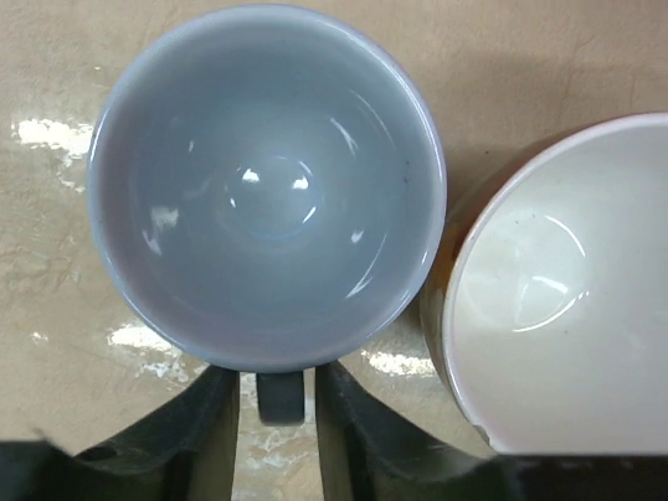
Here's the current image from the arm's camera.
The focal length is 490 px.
What's the blue-grey mug's width? Round it.
=> 9 centimeters
At what distance from the camera does the blue-grey mug appear? Round it.
=> 15 centimeters
